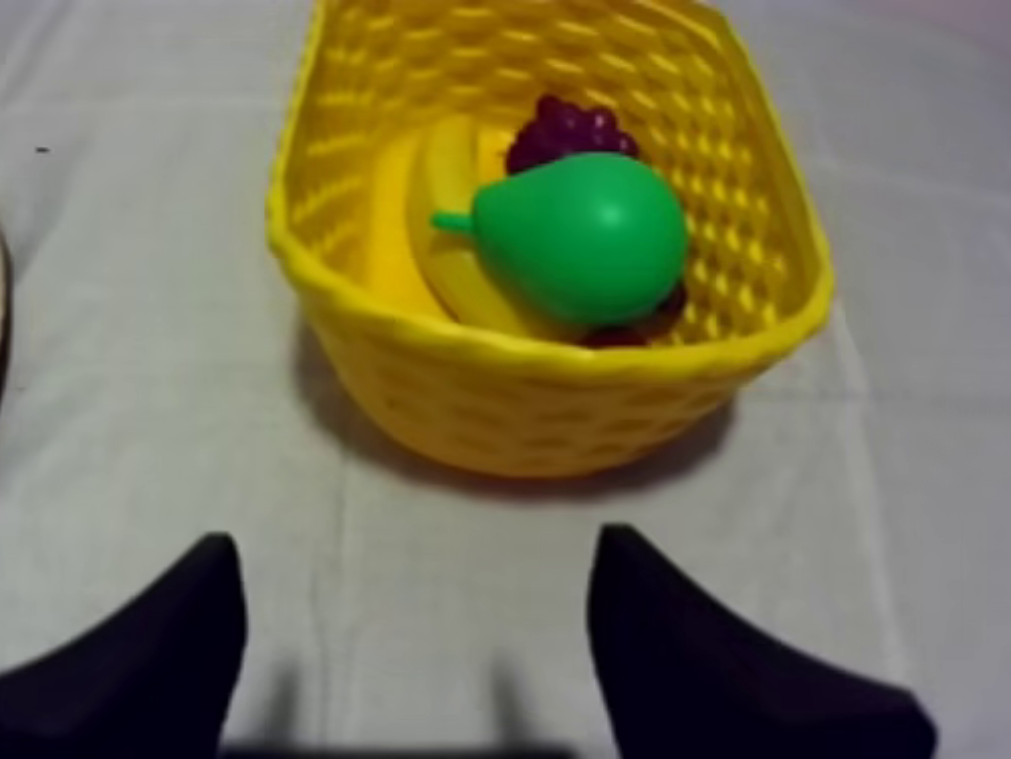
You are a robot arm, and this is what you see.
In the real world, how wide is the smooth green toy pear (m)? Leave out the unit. 0.075
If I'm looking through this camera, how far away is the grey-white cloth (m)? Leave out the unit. 0.305
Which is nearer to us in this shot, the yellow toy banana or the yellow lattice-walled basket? yellow lattice-walled basket
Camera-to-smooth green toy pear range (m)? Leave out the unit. 0.265
